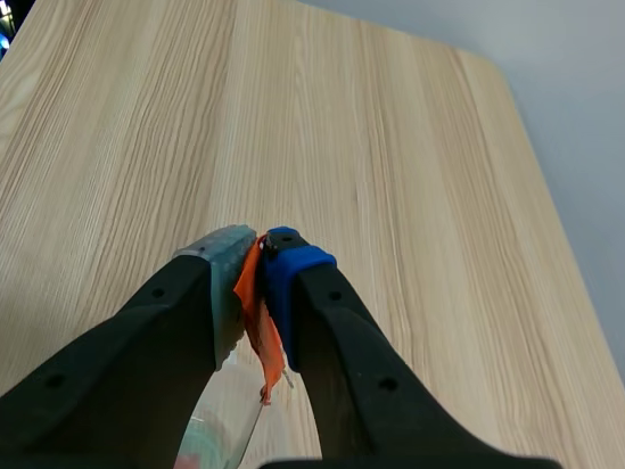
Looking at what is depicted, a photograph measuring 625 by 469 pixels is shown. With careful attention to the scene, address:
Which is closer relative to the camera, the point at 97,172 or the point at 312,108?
the point at 97,172

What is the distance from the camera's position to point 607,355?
432 millimetres

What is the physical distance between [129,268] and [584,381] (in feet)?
1.340

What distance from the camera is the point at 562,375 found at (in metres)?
0.403

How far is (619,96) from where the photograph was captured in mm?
604

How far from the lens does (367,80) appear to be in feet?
1.788

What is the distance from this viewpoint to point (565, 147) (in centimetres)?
68.3

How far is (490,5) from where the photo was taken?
0.623 metres

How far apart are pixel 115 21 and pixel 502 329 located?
19.72 inches

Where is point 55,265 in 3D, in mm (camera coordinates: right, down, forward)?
(-186, 23, 316)

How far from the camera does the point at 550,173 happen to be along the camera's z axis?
0.719 meters

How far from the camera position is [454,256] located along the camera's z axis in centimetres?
43.9

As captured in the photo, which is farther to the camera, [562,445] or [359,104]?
[359,104]

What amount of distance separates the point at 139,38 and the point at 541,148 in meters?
0.597

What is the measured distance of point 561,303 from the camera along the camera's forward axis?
0.451 meters

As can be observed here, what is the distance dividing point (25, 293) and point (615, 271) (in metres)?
0.847

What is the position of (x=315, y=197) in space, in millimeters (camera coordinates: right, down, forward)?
(3, -35, 425)

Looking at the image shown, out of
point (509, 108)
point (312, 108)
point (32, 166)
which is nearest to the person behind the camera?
point (32, 166)

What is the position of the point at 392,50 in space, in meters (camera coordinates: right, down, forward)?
(0.107, -0.247, 0.598)

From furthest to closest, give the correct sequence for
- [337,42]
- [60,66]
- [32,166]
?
[337,42] → [60,66] → [32,166]

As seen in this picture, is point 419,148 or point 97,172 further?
point 419,148

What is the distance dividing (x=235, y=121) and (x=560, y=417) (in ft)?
1.313

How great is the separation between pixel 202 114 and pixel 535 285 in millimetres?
375
